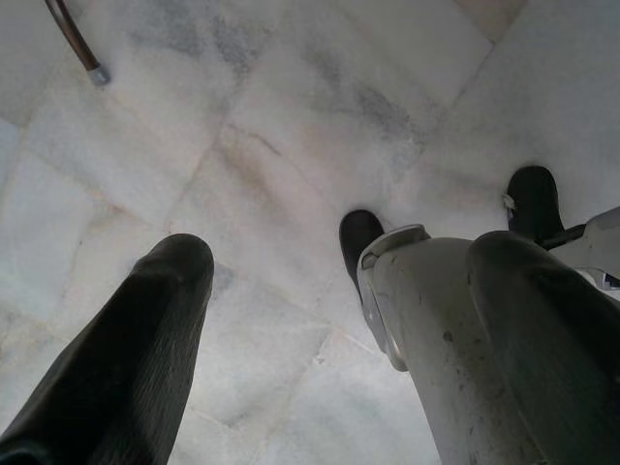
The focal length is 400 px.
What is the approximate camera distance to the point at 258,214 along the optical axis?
59.4cm

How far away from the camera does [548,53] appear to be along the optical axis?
21.78 inches

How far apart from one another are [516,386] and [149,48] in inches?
25.20

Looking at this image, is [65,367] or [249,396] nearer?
[65,367]

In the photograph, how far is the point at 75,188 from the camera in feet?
1.972

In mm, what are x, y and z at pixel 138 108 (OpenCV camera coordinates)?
(-260, -182, 581)

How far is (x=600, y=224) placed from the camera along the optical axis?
1.282 feet

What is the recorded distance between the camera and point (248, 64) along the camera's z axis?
0.570m

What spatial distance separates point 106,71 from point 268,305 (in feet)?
1.386

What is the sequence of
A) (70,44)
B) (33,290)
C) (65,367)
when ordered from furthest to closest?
(33,290), (70,44), (65,367)

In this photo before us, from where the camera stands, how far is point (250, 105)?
575mm

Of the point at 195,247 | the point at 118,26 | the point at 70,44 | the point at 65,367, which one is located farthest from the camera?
the point at 118,26

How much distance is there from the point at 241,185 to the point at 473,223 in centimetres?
34.9

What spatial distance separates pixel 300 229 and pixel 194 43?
311mm

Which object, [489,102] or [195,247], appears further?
[489,102]

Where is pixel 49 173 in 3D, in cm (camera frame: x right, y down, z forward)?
(-40.4, -8.7, 60.0)

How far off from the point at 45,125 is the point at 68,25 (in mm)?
161

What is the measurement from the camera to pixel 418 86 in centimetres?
56.4

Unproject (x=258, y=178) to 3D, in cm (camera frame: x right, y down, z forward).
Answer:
(-8.3, -7.8, 58.8)

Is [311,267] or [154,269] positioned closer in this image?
[154,269]

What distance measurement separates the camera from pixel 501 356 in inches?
3.36

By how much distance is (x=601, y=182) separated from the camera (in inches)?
22.39

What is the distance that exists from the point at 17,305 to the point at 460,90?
2.493 ft
